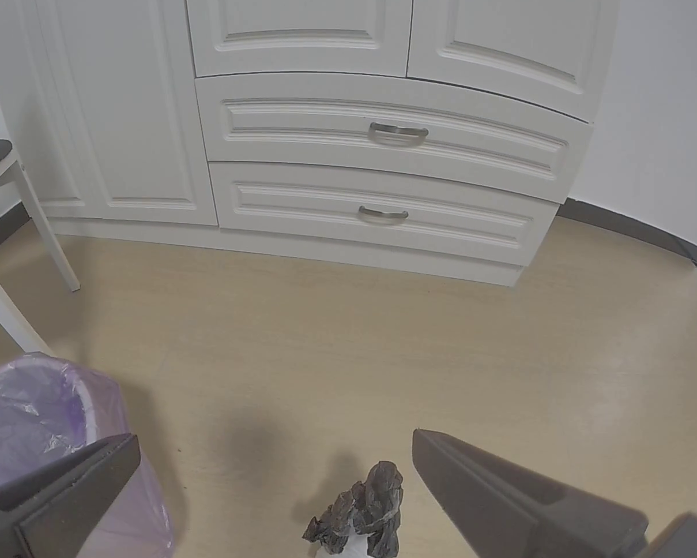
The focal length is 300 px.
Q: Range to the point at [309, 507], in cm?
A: about 36.5 centimeters
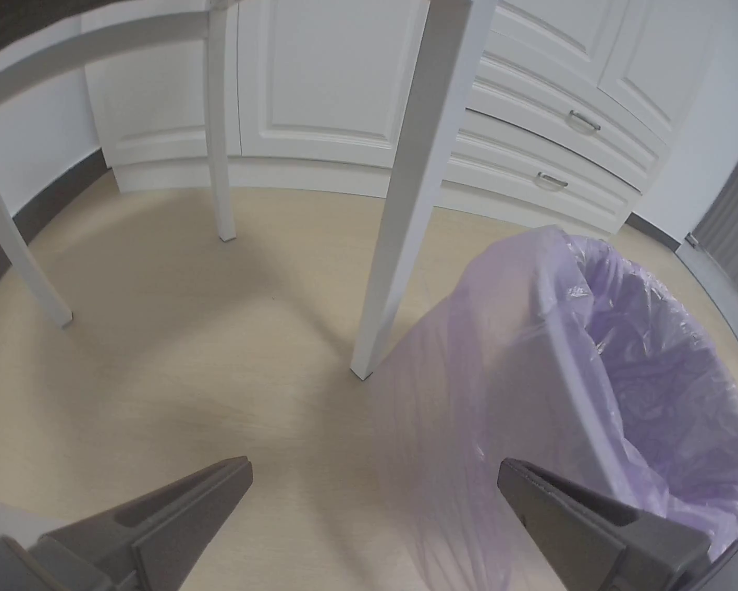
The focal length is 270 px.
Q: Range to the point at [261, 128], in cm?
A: about 54.2 centimeters
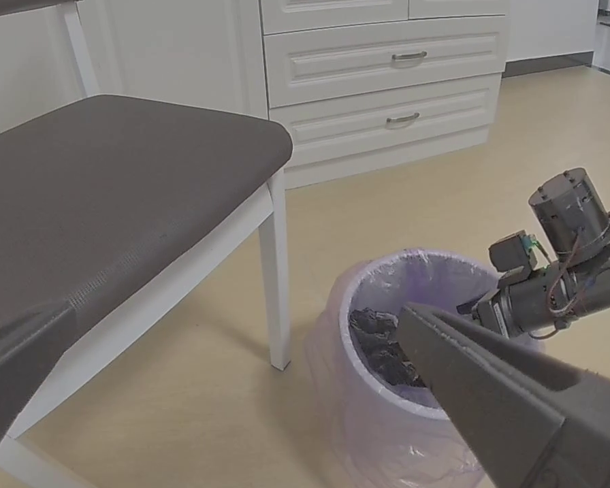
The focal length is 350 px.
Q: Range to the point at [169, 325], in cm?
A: about 68.0 centimeters
